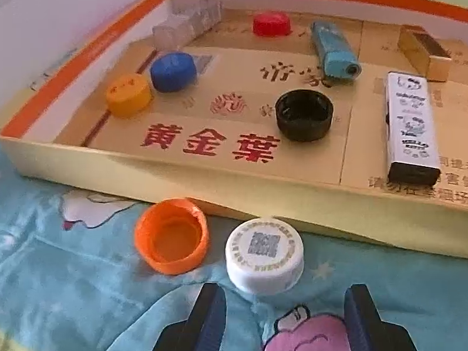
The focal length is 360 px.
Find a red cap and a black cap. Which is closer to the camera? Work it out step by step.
Red cap: at (266, 23), depth ≈ 26.1 cm
Black cap: at (302, 111), depth ≈ 19.8 cm
Compare the depths: 19.8 < 26.1
Closer: black cap
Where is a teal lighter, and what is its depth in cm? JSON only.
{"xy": [338, 61], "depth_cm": 20.5}
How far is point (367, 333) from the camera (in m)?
0.091
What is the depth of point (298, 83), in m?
0.217
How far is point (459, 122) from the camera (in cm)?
19.9
